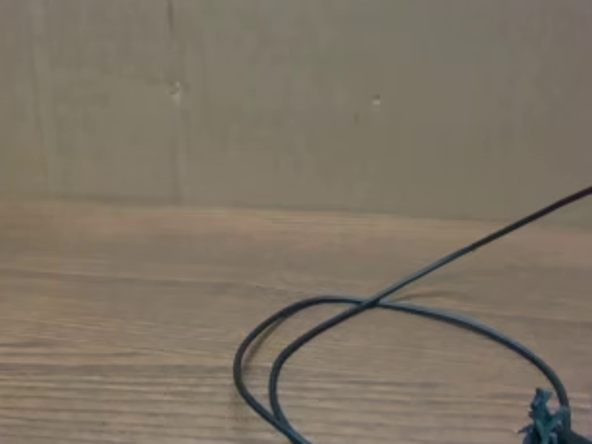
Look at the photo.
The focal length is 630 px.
Q1. Quick check: how far is the surface at (508, 165) from the surface at (498, 82) in centimeters? Use a full sentence.
A1. Taking depth into account, the surface at (508, 165) and the surface at (498, 82) are 7.9cm apart.

Q2. Quick check: how far is the surface at (311, 49) from the surface at (151, 236) in centimeters? Use a full sentence.
A2. Taking depth into account, the surface at (311, 49) and the surface at (151, 236) are 22.9cm apart.

Q3. Quick check: how far is the surface at (49, 217) from the surface at (253, 165) in centimeters? Use a full sentence.
A3. Taking depth into account, the surface at (49, 217) and the surface at (253, 165) are 21.4cm apart.

Q4. depth of the surface at (498, 82)
Measure in centimeters. Use a full sentence.
A4. The surface at (498, 82) has a depth from the camera of 58.5cm.

Q5. Is distance camera to the surface at (151, 236) smaller than 100cm? True or false?
A5. True.

